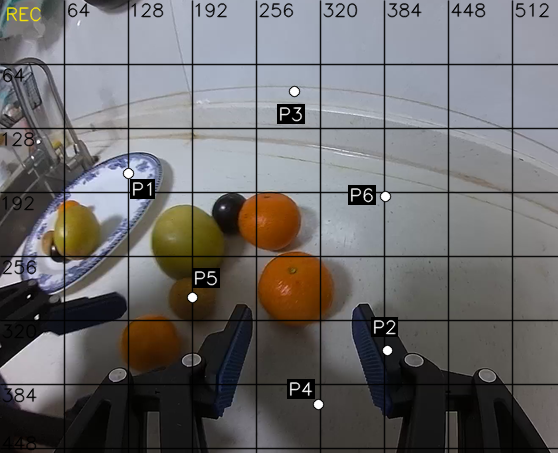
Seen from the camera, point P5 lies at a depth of 137 millimetres.
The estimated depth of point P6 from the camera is 206 millimetres.
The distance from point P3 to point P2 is 253 millimetres.
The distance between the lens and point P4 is 107 millimetres.
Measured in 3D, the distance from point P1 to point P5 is 228 millimetres.
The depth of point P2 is 77 millimetres.
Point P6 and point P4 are 167 millimetres apart.
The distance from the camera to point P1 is 283 millimetres.
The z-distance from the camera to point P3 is 248 millimetres.
